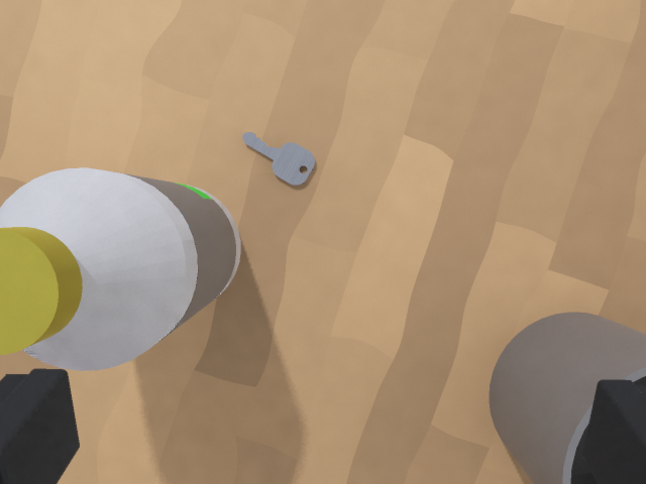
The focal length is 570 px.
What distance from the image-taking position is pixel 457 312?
0.297 m

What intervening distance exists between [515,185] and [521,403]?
0.361ft

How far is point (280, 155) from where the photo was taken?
29.0 cm

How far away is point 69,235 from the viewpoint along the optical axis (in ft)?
0.514

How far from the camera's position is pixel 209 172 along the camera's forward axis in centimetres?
29.5

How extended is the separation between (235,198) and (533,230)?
0.155 m

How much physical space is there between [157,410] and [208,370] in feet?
0.111

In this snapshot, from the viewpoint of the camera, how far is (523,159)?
0.958 feet

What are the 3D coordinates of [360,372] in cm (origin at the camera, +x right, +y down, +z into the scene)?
(2.0, 6.8, 29.9)

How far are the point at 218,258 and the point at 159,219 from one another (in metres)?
0.059

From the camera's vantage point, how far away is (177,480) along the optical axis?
0.996ft

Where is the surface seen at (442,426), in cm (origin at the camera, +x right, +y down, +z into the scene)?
(6.3, 9.7, 30.0)

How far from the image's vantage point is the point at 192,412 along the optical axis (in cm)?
30.2

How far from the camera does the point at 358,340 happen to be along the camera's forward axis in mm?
298
